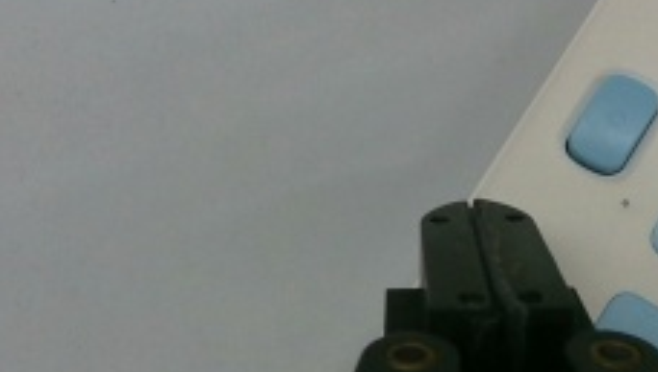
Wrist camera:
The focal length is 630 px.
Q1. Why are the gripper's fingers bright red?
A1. They aren't red; the gripper's fingers are black.

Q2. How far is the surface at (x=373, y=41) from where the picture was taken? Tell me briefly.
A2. Around 6.6 inches.

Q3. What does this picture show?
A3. A closed black gripper is over a plain grey surface, beside the edge of a cream-coloured object with rounded blue parts that look like switches.

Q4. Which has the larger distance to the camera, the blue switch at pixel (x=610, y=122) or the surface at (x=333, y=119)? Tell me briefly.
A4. The surface at (x=333, y=119) is deeper.

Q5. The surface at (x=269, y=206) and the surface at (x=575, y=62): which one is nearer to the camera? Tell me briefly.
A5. I'd say the surface at (x=575, y=62).

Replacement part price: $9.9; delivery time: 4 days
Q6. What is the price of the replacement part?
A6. The replacement part costs $9.9.

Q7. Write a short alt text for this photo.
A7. Black robot gripper next to a pale object with blue buttons on a grey surface.

